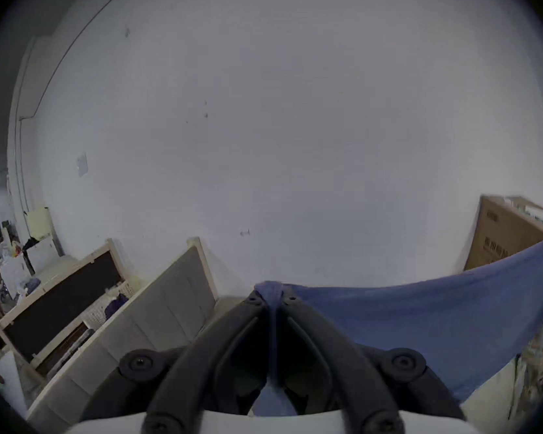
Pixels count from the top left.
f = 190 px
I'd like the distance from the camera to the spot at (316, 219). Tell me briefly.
The depth of the spot at (316, 219) is 0.752 metres.
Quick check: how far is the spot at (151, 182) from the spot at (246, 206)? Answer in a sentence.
Measured in 3D, the distance from the spot at (151, 182) to the spot at (246, 206) is 0.547 metres.
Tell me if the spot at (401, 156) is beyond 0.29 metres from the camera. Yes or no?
yes
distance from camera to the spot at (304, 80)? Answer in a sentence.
The distance between the lens and the spot at (304, 80) is 0.564 metres.
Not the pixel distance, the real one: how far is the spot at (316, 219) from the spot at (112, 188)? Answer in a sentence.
In the real scene, the spot at (316, 219) and the spot at (112, 188) are separated by 1.274 metres, point to point.
